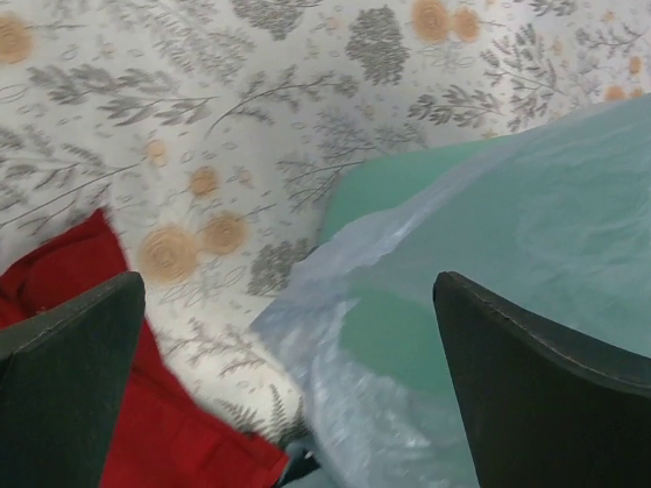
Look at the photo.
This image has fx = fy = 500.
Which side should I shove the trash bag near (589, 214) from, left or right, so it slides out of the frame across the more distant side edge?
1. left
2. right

2.

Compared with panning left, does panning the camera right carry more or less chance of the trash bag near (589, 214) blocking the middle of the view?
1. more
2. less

1.

